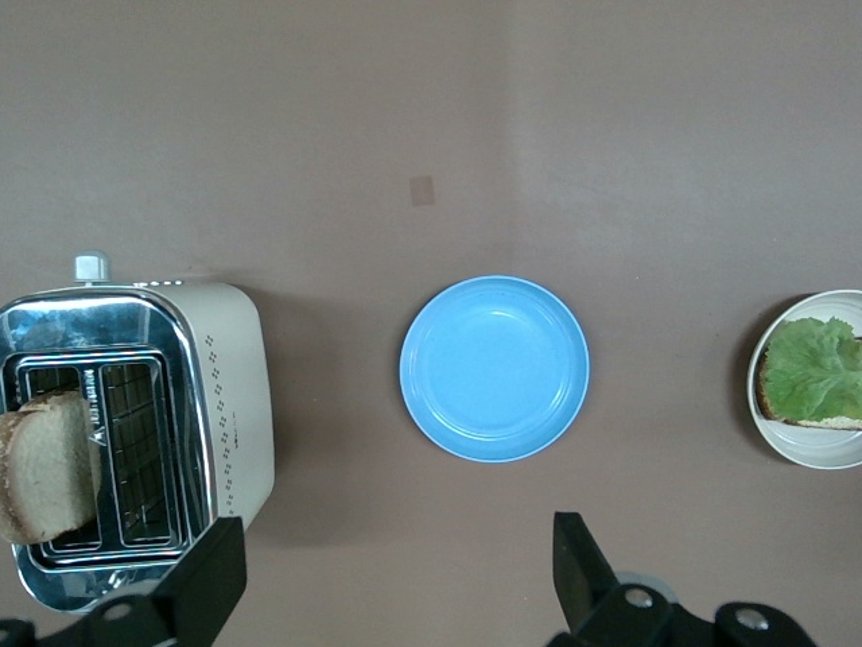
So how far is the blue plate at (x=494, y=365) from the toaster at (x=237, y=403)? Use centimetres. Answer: About 26.1cm.
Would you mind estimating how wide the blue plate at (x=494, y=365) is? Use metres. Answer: About 0.200m.
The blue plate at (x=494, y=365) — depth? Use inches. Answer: About 22.1in.
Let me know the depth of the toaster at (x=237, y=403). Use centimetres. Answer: About 45.1cm.
